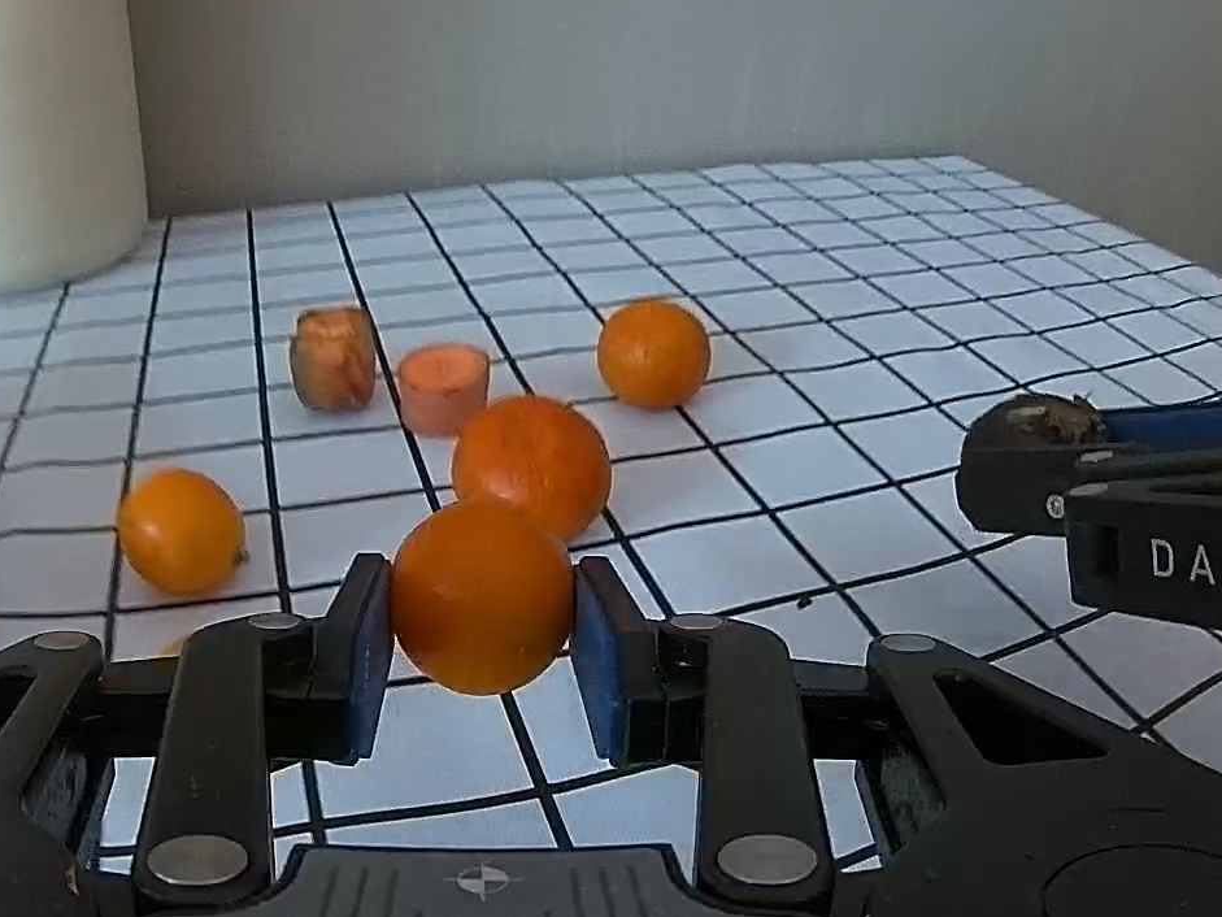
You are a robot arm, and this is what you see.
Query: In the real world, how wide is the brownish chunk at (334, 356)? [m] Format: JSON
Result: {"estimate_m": 0.030}
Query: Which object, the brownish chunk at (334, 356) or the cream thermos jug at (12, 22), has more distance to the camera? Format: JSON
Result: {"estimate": "cream thermos jug"}
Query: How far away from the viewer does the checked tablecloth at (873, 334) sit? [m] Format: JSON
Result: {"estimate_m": 0.390}
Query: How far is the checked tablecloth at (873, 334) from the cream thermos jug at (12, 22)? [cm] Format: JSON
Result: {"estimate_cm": 40.9}
